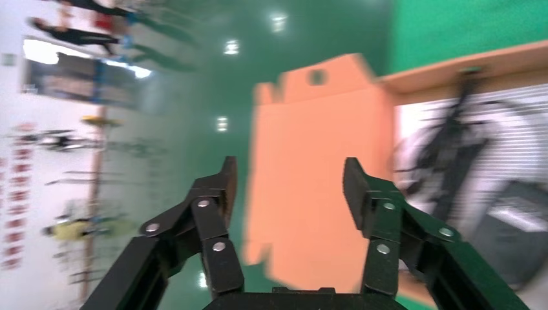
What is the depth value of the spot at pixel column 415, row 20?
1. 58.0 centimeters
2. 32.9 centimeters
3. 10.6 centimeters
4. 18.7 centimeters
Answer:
2. 32.9 centimeters
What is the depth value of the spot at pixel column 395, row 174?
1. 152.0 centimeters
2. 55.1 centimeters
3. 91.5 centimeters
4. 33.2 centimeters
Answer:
4. 33.2 centimeters
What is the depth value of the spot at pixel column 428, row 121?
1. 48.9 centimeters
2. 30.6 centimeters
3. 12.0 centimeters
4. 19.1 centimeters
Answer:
2. 30.6 centimeters
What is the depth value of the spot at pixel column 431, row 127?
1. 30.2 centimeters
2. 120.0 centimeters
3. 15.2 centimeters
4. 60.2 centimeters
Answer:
1. 30.2 centimeters
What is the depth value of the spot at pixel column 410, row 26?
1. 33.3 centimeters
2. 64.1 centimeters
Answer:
1. 33.3 centimeters
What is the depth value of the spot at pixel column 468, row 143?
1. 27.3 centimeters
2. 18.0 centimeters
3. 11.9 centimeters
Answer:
1. 27.3 centimeters
